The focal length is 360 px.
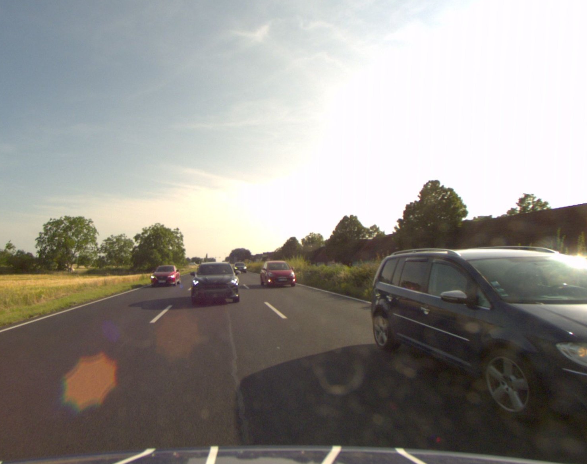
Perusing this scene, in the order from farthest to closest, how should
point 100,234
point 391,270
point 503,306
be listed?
1. point 100,234
2. point 391,270
3. point 503,306

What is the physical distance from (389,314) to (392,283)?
1.65 feet

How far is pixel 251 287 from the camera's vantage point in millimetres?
22766

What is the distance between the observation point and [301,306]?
13.1 m

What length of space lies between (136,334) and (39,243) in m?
59.5

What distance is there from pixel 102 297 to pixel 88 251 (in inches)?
2167

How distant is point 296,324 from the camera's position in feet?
31.3

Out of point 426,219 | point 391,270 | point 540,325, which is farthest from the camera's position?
point 426,219

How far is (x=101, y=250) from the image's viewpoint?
68184 mm

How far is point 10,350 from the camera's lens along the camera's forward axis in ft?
20.1

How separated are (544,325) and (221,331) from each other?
234 inches

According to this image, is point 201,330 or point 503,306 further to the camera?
point 201,330

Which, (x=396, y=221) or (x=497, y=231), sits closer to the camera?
(x=497, y=231)

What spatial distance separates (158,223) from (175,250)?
18.2ft

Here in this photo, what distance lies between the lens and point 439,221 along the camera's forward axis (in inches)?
1815

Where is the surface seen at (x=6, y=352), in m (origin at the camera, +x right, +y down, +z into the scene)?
(-5.75, 2.39, 6.04)

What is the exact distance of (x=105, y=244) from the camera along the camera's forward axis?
69310mm

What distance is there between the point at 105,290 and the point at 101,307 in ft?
32.1

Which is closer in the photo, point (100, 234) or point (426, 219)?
point (426, 219)

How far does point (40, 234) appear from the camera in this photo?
182 ft

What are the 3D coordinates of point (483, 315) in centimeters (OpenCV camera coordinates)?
(237, 111, 527)

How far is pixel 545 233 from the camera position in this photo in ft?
116

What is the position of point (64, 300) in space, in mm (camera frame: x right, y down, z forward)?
(-11314, 3338, 15667)
